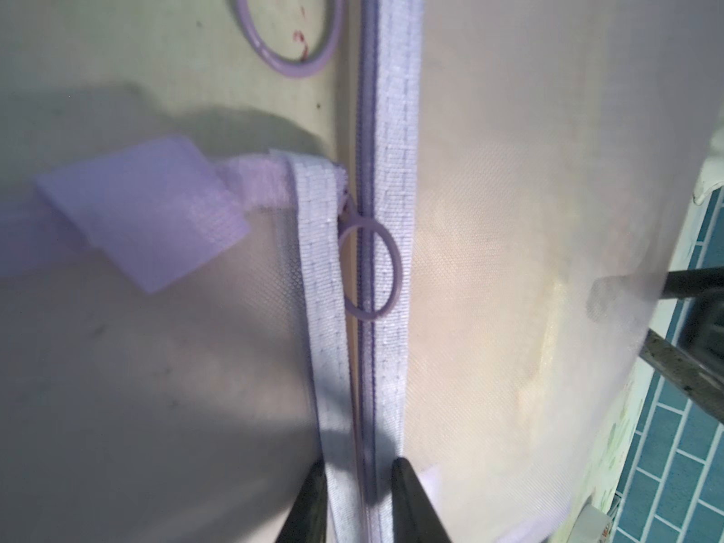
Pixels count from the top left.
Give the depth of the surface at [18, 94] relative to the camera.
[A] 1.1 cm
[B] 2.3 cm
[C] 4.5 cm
[C] 4.5 cm
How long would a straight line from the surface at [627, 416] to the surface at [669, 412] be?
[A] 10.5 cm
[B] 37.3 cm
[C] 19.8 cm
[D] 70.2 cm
[C] 19.8 cm
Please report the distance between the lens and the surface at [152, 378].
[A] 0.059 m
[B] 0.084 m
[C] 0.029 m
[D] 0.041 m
[A] 0.059 m
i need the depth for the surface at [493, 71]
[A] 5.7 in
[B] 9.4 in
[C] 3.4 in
[C] 3.4 in
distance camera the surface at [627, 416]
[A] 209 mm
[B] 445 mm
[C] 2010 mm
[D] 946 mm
[B] 445 mm
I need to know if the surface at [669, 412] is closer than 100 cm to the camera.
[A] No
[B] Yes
[B] Yes
